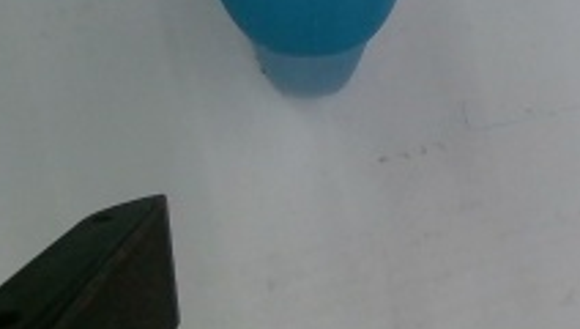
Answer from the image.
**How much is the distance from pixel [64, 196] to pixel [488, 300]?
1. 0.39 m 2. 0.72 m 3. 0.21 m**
3

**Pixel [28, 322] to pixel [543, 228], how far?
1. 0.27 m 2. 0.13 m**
1

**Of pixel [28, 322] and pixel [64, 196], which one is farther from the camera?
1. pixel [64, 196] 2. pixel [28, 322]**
1

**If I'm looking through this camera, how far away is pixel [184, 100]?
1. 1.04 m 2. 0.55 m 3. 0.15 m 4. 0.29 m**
4

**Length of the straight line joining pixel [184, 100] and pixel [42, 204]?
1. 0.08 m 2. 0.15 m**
1

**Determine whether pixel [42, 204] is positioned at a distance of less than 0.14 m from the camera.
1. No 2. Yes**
1

